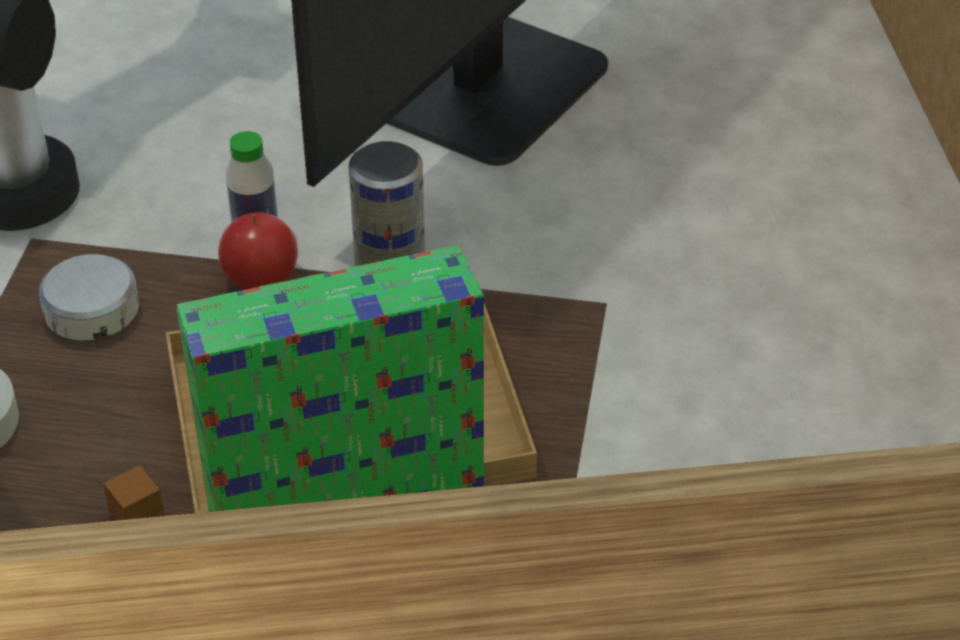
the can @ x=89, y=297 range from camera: 1.63 m
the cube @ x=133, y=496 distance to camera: 1.47 m
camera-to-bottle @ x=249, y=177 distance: 1.68 m
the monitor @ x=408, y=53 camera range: 1.73 m
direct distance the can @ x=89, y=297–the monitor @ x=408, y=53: 0.37 m
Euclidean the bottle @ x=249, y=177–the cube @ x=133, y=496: 0.35 m
